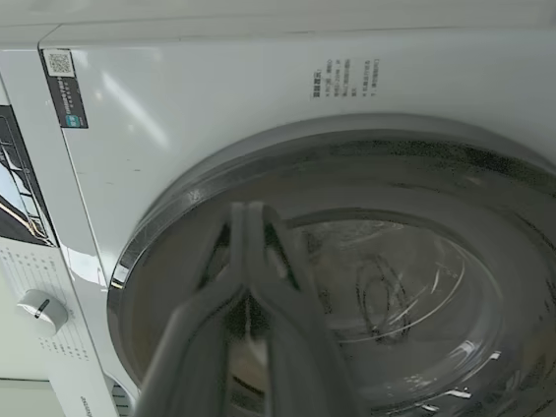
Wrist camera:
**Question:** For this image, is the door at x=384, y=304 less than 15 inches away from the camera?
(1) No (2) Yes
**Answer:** 1

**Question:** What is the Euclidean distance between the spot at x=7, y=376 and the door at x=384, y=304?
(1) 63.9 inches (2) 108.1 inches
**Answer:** 1

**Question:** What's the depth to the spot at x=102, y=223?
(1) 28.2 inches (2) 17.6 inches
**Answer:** 2

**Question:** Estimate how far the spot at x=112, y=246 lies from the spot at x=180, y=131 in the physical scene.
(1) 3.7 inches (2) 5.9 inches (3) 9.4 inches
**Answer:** 2

